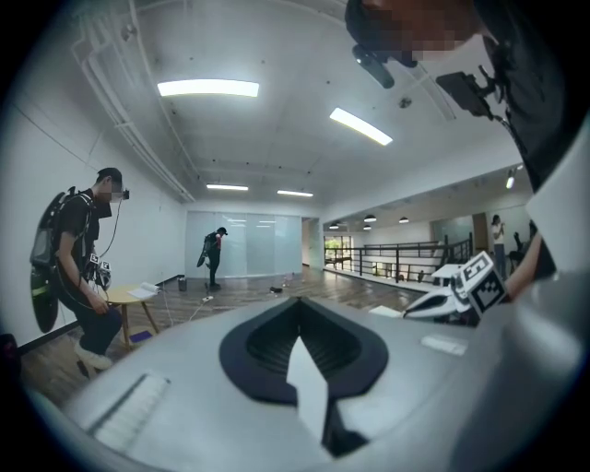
depth to the spot at pixel (336,229) - 5.31 m
nearer to lens (the spot at pixel (177,196) / the spot at pixel (348,133)) - the spot at pixel (348,133)
viewer distance to the spot at pixel (268,292) - 3.01 m
3D distance between the spot at pixel (177,196) and the spot at pixel (180,276) - 2.42 m
the spot at pixel (180,276) depth from viewpoint - 3.47 m
farther target (the spot at pixel (269,193), the spot at pixel (348,146)) - the spot at pixel (269,193)
estimated 3D distance, the spot at pixel (348,146) to the spot at pixel (336,229) - 3.04 m
